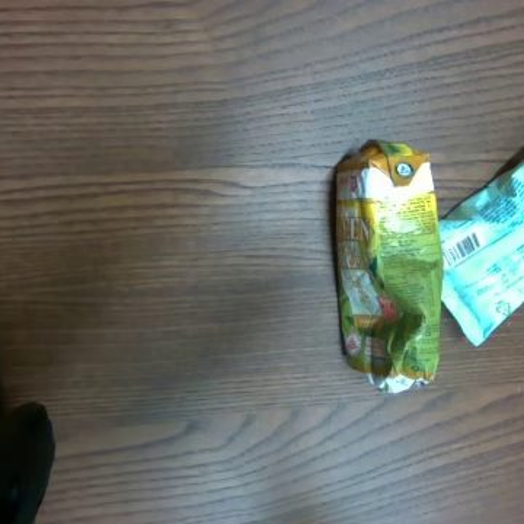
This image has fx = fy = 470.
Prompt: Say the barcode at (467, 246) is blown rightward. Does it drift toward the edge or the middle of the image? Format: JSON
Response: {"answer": "the edge"}

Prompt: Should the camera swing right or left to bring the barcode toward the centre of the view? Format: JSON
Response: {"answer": "right"}

